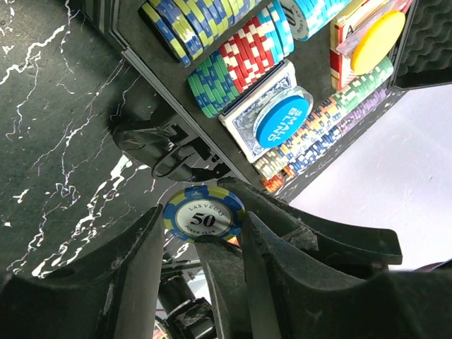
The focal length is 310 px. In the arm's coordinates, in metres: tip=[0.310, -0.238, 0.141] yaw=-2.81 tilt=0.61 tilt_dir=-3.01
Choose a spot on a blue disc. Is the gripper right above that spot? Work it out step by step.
Blue disc: at (283, 119)
Where the gripper would land: (201, 208)
Offset right in the image ≈ 0.107 m
Offset up in the image ≈ -0.042 m, after correcting for the viewing angle (in raw pixels, the point is above the landing spot)
Image right, in the arm's axes = (cos(yaw), sin(yaw)) = (cos(-2.81), sin(-2.81)) = (-0.946, -0.326)
Image up, in the arm's axes = (-sin(yaw), cos(yaw)) = (0.326, -0.946)
Move = offset right × image right + offset up × image up = 0.107 × (-0.946, -0.326) + (-0.042) × (0.326, -0.946) = (-0.115, 0.005) m
Target = tip + move = (0.310, -0.238) + (-0.115, 0.005) = (0.195, -0.233) m
Length of the move = √((-0.115)² + 0.005²) = 0.115 m
Lined up (within 0.02 m)? 0.115 ≥ 0.02, so no
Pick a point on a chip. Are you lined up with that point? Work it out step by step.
Chip: at (204, 210)
Where the gripper would land: (201, 208)
Offset right in the image ≈ -0.001 m
Offset up in the image ≈ 0.004 m
Image right, in the arm's axes = (cos(yaw), sin(yaw)) = (cos(-2.81), sin(-2.81)) = (-0.946, -0.326)
Image up, in the arm's axes = (-sin(yaw), cos(yaw)) = (0.326, -0.946)
Move = offset right × image right + offset up × image up = -0.001 × (-0.946, -0.326) + 0.004 × (0.326, -0.946) = (0.002, -0.003) m
Target = tip + move = (0.310, -0.238) + (0.002, -0.003) = (0.312, -0.241) m
Length of the move = √(0.002² + (-0.003)²) = 0.004 m
Lined up (within 0.02 m)? 0.004 < 0.02, so yes
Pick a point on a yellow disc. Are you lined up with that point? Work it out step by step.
Yellow disc: at (377, 42)
Where the gripper would land: (201, 208)
Offset right in the image ≈ 0.189 m
Offset up in the image ≈ -0.004 m
Image right, in the arm's axes = (cos(yaw), sin(yaw)) = (cos(-2.81), sin(-2.81)) = (-0.946, -0.326)
Image up, in the arm's axes = (-sin(yaw), cos(yaw)) = (0.326, -0.946)
Move = offset right × image right + offset up × image up = 0.189 × (-0.946, -0.326) + (-0.004) × (0.326, -0.946) = (-0.180, -0.058) m
Target = tip + move = (0.310, -0.238) + (-0.180, -0.058) = (0.130, -0.296) m
Length of the move = √((-0.180)² + (-0.058)²) = 0.189 m
Lined up (within 0.02 m)? 0.189 ≥ 0.02, so no
